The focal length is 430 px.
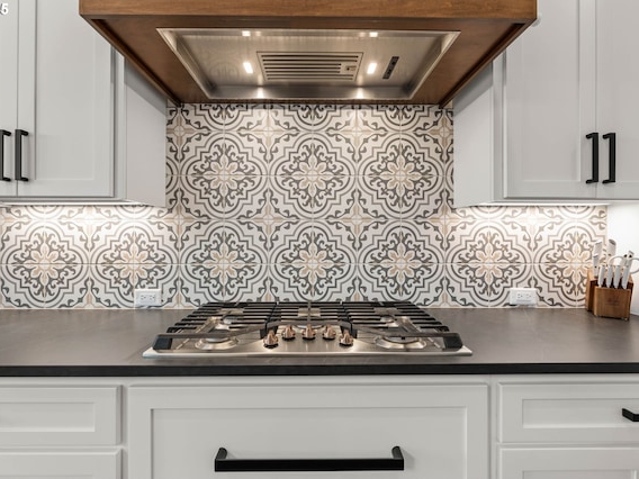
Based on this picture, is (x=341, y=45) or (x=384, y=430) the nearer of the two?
(x=384, y=430)

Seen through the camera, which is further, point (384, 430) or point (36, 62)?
point (36, 62)

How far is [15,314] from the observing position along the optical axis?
1627mm

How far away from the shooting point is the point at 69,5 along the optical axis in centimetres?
136

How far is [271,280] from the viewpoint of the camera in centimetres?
176

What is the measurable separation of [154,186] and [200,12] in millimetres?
700

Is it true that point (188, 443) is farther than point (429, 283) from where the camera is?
No

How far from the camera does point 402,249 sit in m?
1.77

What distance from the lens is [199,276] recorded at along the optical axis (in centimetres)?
175

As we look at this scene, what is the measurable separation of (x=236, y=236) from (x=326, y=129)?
1.87 feet

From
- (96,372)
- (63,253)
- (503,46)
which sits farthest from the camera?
(63,253)

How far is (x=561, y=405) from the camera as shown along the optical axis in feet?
3.44

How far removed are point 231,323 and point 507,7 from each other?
117cm

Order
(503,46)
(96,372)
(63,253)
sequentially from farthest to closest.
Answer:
(63,253), (503,46), (96,372)

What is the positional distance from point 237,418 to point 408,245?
101 centimetres

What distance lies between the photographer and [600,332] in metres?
1.35

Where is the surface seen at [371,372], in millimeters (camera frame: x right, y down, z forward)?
(124, 315, 1018)

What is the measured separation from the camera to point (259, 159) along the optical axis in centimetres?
175

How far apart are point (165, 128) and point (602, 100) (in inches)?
61.8

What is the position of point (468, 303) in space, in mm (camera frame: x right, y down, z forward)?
(613, 261, 1773)

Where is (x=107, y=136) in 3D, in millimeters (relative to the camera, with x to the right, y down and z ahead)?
(-673, -327, 1363)

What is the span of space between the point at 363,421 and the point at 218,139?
1218 mm

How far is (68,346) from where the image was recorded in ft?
3.82
